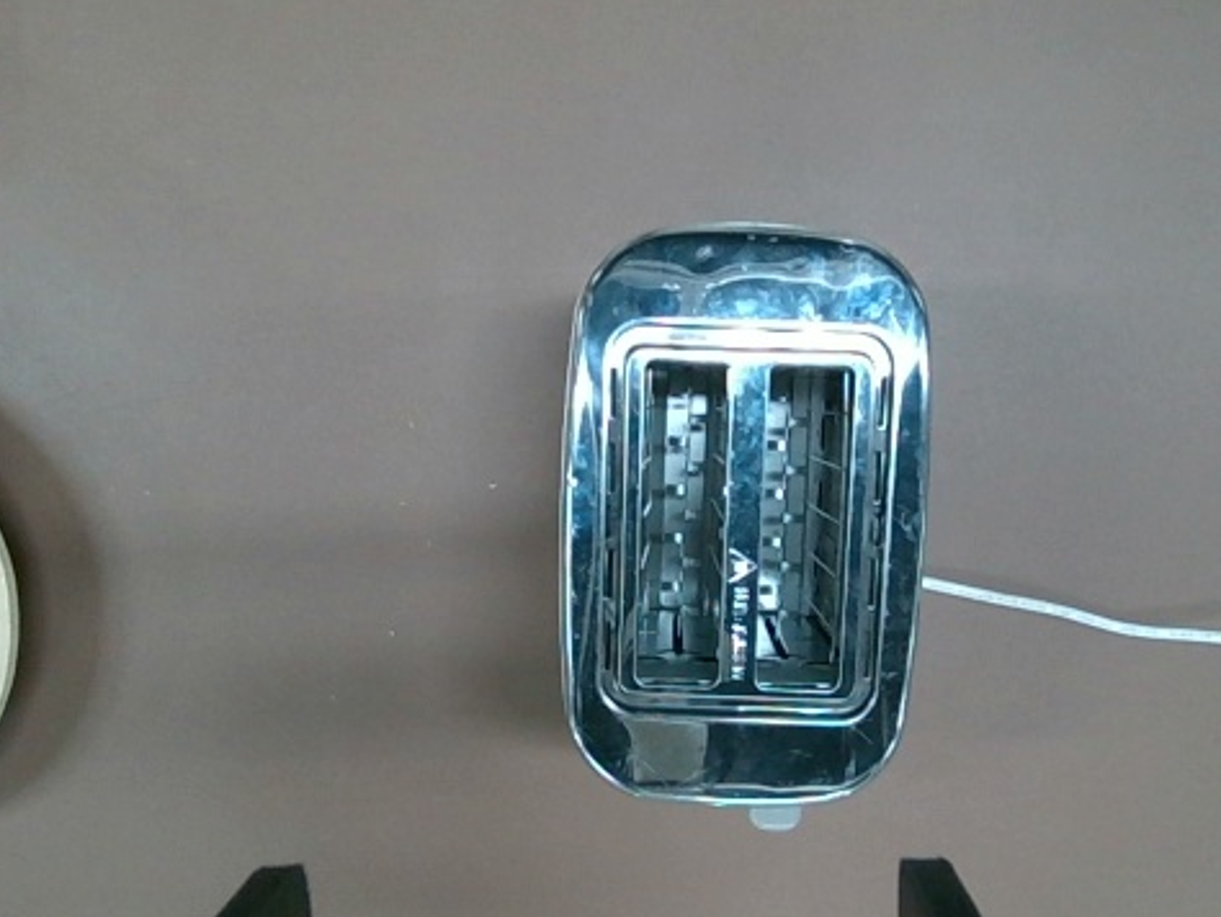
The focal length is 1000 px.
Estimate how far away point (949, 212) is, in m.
0.582
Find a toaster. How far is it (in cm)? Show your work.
Pixel: (743, 542)
Endpoints: (745, 227), (745, 802)
Apparent span = 802 - 227 = 575 px
Physical span ≈ 24.4 cm
Depth = focal length * physical span / apparent span = 1000 * 24.4 / 575 = 42.4 cm
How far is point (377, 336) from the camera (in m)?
0.593
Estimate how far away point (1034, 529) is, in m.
0.603
